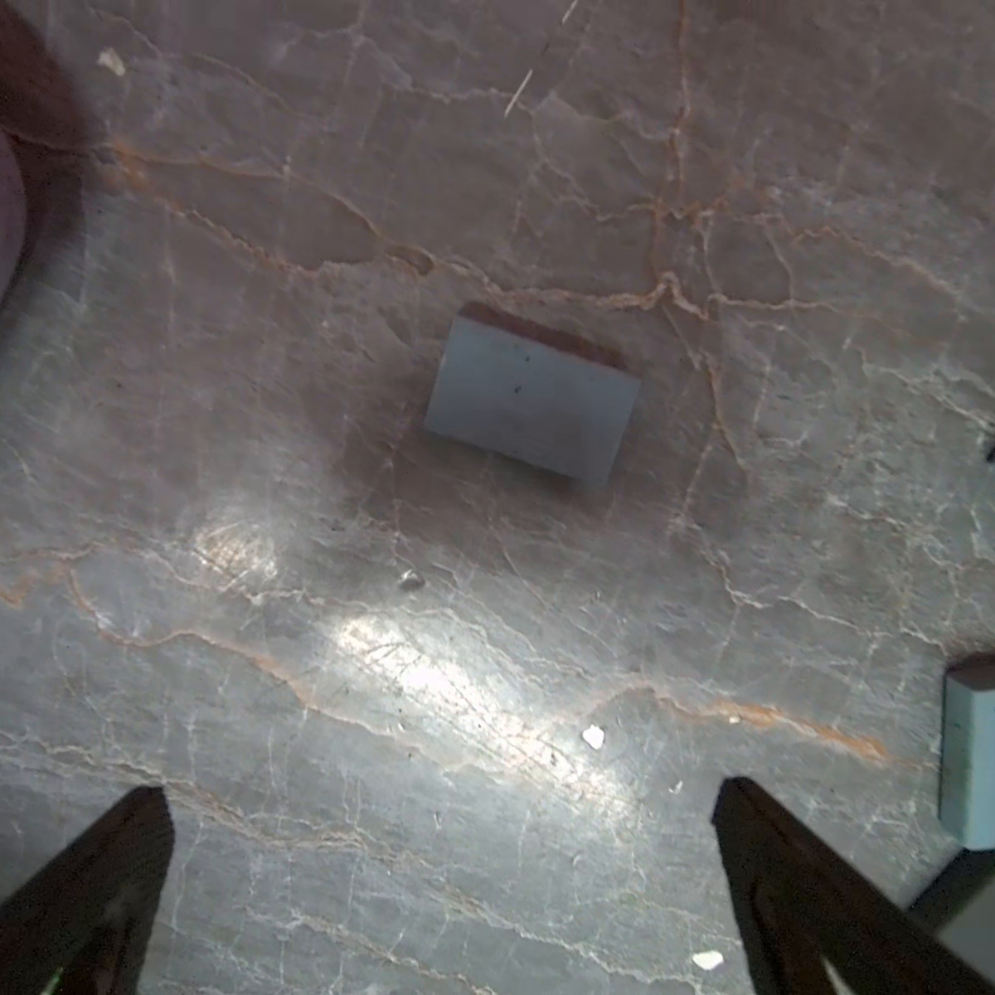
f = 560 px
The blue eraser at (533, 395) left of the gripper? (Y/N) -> N
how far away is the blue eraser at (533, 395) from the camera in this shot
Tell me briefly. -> 0.125m.
